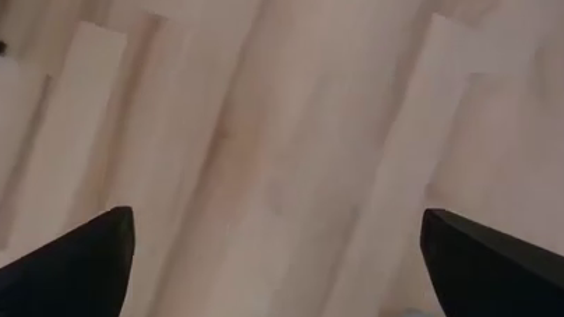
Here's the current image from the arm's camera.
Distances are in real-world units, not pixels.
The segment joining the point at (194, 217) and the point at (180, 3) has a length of 0.18m.
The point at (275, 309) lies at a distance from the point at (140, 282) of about 0.12m.
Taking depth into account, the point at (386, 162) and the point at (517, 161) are 0.11m apart.
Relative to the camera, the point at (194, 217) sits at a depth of 0.38m.
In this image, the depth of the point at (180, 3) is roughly 0.36m.
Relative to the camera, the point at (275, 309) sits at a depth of 0.39m.
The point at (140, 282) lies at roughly 0.38m from the camera.
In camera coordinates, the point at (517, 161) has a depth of 0.40m.
